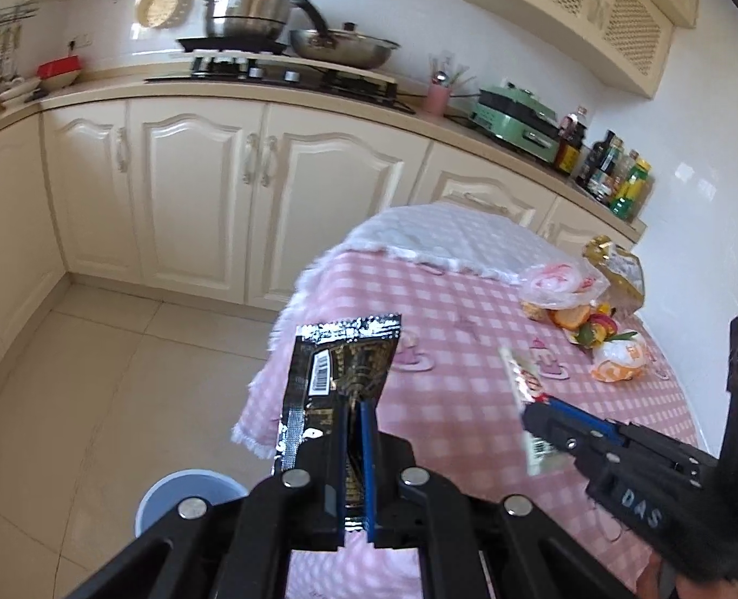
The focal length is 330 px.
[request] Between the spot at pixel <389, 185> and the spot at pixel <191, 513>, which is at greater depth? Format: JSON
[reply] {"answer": "spot at pixel <389, 185>"}
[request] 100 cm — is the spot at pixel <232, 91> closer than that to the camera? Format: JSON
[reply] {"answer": true}
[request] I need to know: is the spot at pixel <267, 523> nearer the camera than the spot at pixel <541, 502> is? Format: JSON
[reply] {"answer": true}
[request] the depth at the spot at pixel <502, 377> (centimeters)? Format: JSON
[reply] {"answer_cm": 24.4}
